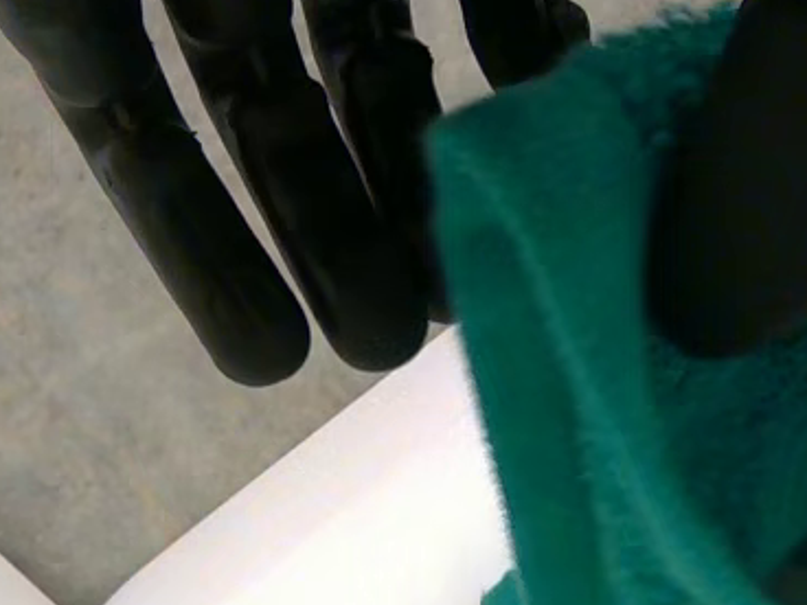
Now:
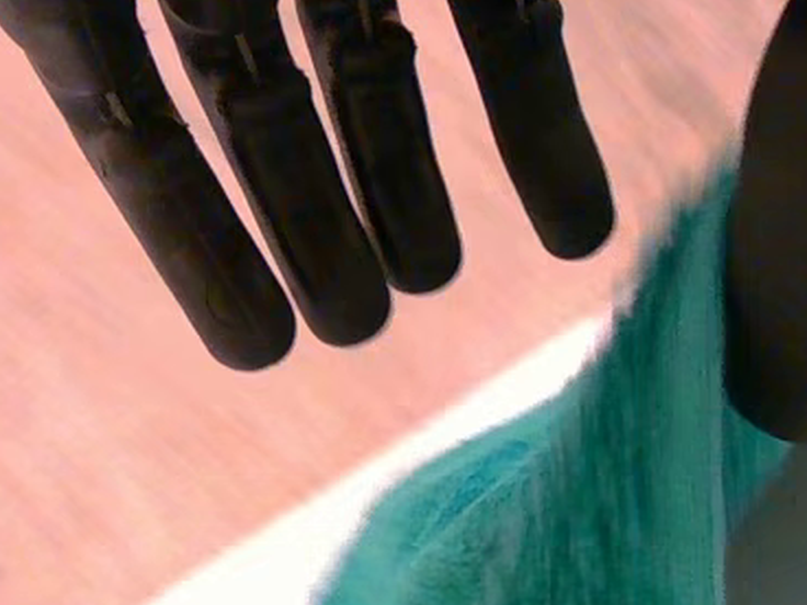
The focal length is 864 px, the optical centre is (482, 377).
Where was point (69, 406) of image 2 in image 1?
[102, 328]
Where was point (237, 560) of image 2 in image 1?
[280, 463]
